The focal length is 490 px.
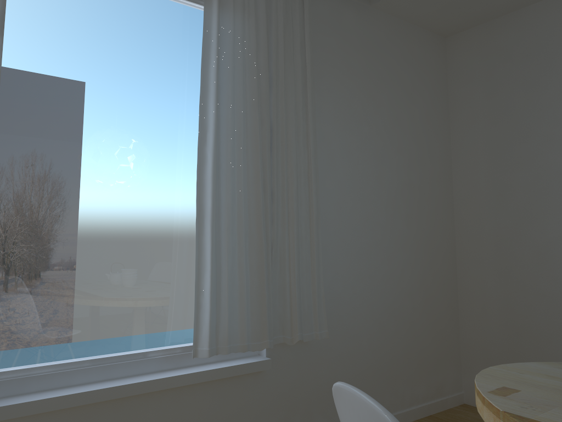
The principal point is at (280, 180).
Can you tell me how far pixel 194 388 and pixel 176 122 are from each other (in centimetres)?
127

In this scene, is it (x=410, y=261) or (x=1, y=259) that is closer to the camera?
(x=1, y=259)

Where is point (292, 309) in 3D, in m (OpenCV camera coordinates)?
(0.06, 0.66, 2.50)

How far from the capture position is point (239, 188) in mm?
2386

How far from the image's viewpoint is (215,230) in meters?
2.30

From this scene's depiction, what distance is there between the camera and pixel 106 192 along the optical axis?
2.19 m

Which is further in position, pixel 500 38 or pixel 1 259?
pixel 500 38

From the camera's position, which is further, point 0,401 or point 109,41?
point 109,41

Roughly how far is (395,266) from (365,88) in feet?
3.86

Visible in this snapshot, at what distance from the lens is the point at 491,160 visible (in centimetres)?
340

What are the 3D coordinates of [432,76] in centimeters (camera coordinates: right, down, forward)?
(113, -77, 362)

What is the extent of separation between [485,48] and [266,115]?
1925 millimetres

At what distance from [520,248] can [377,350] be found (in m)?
1.16

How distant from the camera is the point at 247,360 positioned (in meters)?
2.43

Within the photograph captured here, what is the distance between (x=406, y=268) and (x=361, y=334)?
57 centimetres

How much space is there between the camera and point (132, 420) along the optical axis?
6.76 feet

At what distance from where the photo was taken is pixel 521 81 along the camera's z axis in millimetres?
3268

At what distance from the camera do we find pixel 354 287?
115 inches

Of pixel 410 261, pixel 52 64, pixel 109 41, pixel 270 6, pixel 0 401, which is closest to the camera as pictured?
pixel 0 401

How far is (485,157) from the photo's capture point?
11.3ft

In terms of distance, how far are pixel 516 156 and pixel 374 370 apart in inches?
66.5

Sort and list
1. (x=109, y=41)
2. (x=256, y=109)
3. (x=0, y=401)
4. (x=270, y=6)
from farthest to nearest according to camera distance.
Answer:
(x=270, y=6), (x=256, y=109), (x=109, y=41), (x=0, y=401)

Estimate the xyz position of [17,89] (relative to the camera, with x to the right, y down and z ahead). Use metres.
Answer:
(-1.09, -0.38, 2.01)
